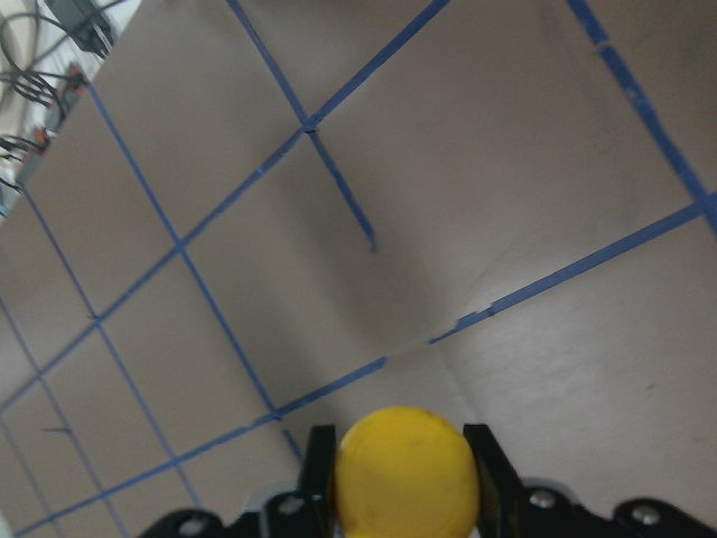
The z-distance from the camera to point (478, 161) is 17 inches.
From point (326, 205) to point (509, 222) it is 7 inches.
Point (326, 205) has a depth from the camera of 20 inches.
Point (123, 351) appears at a camera distance of 30 inches.
Measured from the camera, the closer of point (597, 376) and point (352, 479) is point (352, 479).
Relative to the camera, point (509, 222) sits at a depth of 17 inches.
The distance between the lens and point (655, 341) is 16 inches.
